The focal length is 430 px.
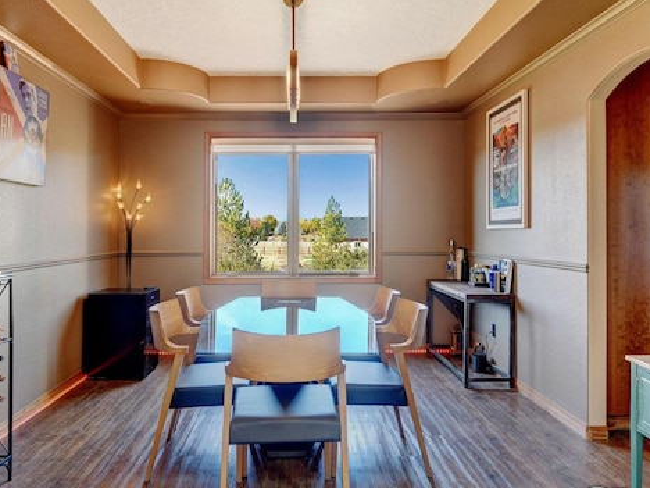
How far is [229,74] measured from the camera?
4.25m

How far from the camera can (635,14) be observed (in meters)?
2.51

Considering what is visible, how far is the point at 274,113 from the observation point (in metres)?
4.76

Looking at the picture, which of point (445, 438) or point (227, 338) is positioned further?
point (445, 438)

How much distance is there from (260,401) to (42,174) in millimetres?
2404

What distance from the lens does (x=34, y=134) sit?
2.93 m

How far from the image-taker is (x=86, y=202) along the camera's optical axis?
3840 millimetres

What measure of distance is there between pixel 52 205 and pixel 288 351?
2.60 m

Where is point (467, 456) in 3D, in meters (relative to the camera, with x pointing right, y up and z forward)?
(0.81, -1.22, 2.49)

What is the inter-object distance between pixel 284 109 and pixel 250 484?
356 cm

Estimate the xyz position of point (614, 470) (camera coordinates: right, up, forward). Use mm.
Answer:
(1562, -1230, 2408)

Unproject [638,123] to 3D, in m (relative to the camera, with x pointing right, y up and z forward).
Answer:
(2.01, 0.77, 2.95)

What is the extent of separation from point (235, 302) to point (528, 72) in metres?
2.92

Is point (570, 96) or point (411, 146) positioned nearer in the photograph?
point (570, 96)

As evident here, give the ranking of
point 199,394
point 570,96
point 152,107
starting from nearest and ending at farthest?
point 199,394 → point 570,96 → point 152,107

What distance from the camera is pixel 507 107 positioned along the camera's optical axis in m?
3.87

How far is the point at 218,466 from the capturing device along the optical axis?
90.5 inches

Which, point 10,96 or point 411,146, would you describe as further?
point 411,146

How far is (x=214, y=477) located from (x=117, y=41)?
10.4 ft

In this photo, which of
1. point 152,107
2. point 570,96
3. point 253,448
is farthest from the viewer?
point 152,107

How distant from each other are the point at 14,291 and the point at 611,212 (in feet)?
13.0

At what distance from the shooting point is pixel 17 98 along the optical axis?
2.74 meters

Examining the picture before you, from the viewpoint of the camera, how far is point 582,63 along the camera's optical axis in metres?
2.92
